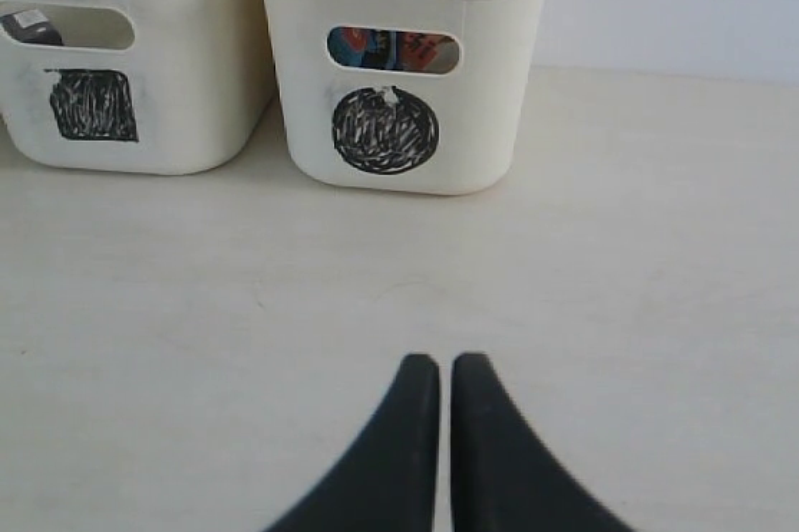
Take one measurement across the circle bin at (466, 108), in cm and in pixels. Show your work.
Real span ≈ 15.6 cm
Edges: (274, 47), (532, 47)
Span in the image = 532 - 274 = 258 px
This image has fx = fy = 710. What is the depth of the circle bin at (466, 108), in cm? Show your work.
Depth = focal length · real span / span in the image = 710 · 15.6 / 258 = 42.9 cm
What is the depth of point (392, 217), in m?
0.457
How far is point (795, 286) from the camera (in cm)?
42.3
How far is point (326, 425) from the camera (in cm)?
32.3
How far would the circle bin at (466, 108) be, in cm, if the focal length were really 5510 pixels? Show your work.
Depth = focal length · real span / span in the image = 5510 · 15.6 / 258 = 333.2 cm
